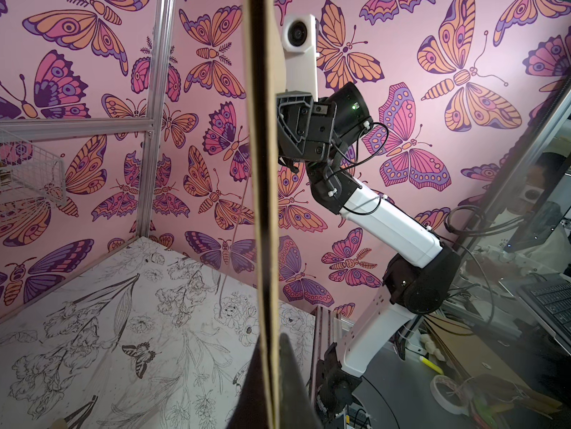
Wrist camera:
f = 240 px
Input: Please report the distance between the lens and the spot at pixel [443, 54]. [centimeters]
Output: That's 59.7 cm.
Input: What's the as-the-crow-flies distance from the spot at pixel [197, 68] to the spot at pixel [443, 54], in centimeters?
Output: roughly 65.9 cm
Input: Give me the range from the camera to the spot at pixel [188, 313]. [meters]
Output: Maybe 0.693 m.
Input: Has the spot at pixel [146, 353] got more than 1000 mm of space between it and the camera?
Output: No
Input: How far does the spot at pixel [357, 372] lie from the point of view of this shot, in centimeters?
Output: About 52.9 cm.
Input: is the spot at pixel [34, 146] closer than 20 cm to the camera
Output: No
